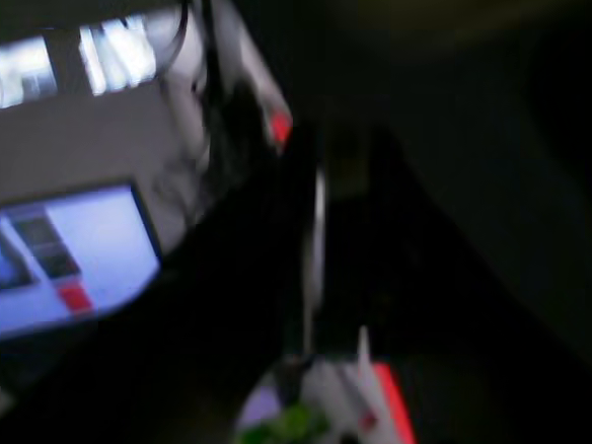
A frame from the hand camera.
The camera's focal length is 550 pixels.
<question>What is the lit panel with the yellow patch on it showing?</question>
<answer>The patch on the lit panel is red, not yellow, and what it's showing is too blurry to make out.</answer>
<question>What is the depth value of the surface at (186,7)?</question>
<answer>69.1 centimeters</answer>
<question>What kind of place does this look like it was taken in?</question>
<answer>A dim indoor room</answer>
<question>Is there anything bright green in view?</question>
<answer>Yes, a green patch.</answer>
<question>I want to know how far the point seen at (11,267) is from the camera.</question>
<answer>92.0 centimeters</answer>
